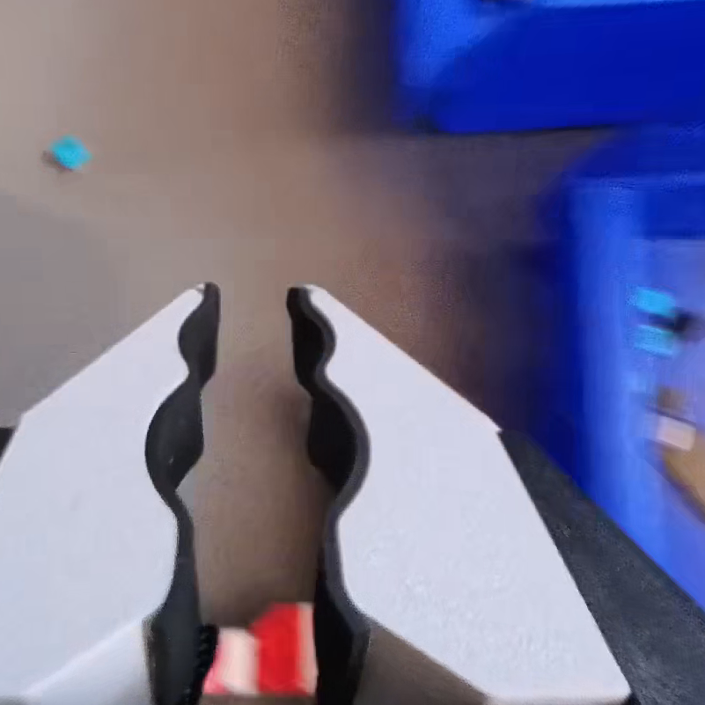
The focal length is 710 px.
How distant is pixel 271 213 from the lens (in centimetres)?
23.9

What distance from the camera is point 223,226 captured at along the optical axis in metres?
0.238

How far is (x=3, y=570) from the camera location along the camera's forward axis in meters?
0.071

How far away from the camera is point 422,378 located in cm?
10.9

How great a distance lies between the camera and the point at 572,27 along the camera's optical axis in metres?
0.153

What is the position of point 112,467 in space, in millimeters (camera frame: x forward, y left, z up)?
(85, 31, -15)

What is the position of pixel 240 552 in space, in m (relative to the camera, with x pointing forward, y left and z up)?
(0.232, 0.039, -0.067)

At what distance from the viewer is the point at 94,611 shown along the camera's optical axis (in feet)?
0.223

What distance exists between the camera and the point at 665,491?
24.2cm

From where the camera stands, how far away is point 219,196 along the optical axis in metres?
0.238

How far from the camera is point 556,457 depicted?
219mm
